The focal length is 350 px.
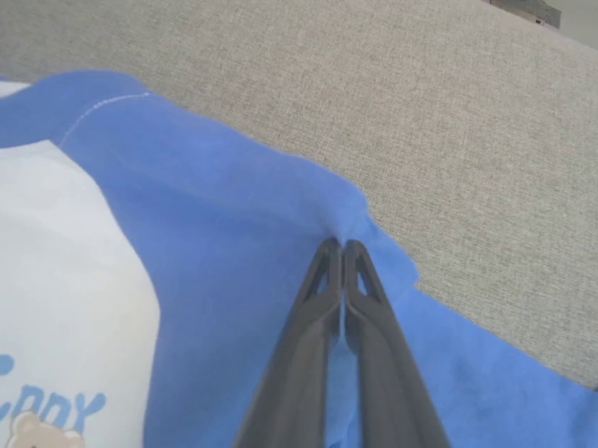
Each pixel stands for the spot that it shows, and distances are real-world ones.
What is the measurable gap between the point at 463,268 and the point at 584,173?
96mm

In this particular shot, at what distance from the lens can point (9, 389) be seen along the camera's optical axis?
12.8 centimetres

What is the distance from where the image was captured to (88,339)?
0.13 m

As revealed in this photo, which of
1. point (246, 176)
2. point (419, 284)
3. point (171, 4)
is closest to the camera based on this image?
point (246, 176)

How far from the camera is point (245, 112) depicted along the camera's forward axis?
168 mm

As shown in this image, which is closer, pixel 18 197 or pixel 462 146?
pixel 18 197

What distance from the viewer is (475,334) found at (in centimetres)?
14.7

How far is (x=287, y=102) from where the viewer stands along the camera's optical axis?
17.1 cm

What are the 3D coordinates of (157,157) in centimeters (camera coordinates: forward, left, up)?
(13.3, 5.2, 2.5)

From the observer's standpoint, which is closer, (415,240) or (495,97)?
(415,240)

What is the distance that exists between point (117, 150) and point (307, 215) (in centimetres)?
7.9

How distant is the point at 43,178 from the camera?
0.465 feet

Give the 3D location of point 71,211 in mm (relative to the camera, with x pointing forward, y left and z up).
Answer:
(141, 89, 5)

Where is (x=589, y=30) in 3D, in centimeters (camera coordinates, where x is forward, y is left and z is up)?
(65.0, -60.6, 40.6)

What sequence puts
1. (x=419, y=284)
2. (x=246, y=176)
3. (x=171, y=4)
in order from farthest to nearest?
(x=171, y=4), (x=419, y=284), (x=246, y=176)

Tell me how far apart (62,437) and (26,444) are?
13 mm

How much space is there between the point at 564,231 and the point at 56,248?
0.23m

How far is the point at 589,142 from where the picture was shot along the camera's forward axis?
0.18m

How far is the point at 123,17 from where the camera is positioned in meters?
0.18

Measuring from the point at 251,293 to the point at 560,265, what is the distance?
15.1 cm

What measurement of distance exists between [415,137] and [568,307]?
0.11 meters

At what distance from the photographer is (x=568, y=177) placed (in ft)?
0.57

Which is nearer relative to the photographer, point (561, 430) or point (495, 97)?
point (561, 430)
